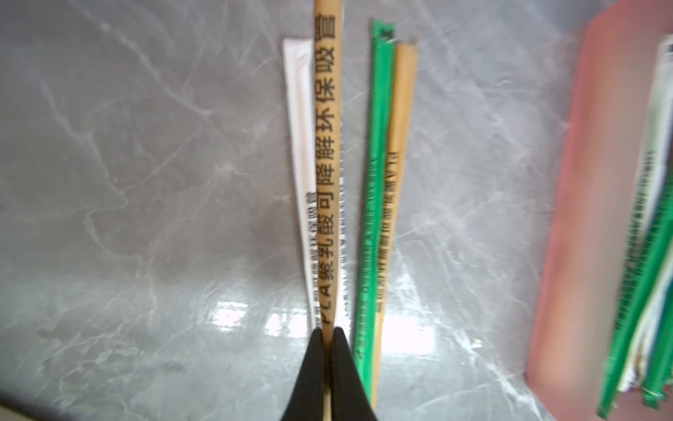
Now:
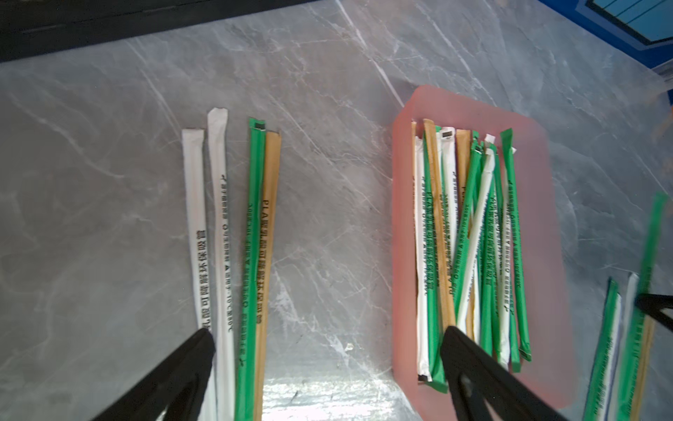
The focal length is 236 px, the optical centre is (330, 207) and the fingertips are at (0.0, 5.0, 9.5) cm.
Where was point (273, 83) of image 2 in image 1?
out of view
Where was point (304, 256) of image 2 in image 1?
[434, 231]
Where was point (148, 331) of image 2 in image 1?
[254, 307]
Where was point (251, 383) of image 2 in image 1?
[368, 377]
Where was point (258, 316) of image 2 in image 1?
[378, 304]
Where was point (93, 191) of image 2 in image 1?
[177, 131]
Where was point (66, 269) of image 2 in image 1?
[161, 231]
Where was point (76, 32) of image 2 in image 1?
out of view
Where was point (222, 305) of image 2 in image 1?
[338, 289]
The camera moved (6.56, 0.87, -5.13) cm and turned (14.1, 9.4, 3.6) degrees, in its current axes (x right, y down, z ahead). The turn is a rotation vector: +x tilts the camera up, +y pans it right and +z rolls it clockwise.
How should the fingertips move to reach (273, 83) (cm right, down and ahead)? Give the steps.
Match in image 1: out of view, so can't triangulate
Depth by eye ≈ 22.2 cm
Right of the camera ≈ -5.4 cm
Down from the camera ≈ -10.9 cm
From the fingertips = (right, down, depth) − fingertips = (-5.4, -10.9, 22.2) − (0.0, 5.0, 9.5) = (-5.4, -15.9, 12.7) cm
Between the fingers? no
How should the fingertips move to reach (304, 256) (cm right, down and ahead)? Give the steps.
Match in image 1: (434, 231)
Lens distortion: small
Corrected for the turn = (434, 231) rotated by (-14.1, -9.4, -3.6) degrees = (398, 284)
Shift in x = 398 − 304 = 94 px
Pixels from centre = 398 − 330 = 68 px
Depth = (focal length × move right − pixels from centre × move ahead) ÷ shift = (236 × 6.56 − 68 × (-5.13)) ÷ 94 = (1548.16 − (-348.84)) ÷ 94 = 1897 ÷ 94 = 20.2 cm
Right of the camera ≈ -2.3 cm
Down from the camera ≈ 4.0 cm
From the fingertips = (right, down, depth) − fingertips = (-2.3, 4.0, 20.2) − (0.0, 5.0, 9.5) = (-2.3, -1.0, 10.7) cm
Between the fingers? no
